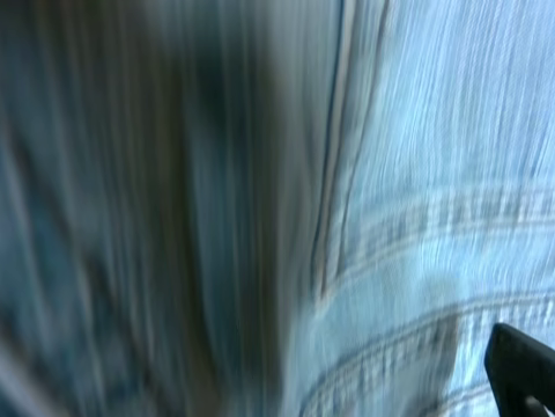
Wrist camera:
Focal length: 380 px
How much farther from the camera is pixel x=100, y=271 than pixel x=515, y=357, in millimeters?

24 millimetres

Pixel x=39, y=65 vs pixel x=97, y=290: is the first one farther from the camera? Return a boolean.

false

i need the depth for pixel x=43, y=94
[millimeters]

83 millimetres

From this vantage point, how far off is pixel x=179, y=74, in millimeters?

89 millimetres

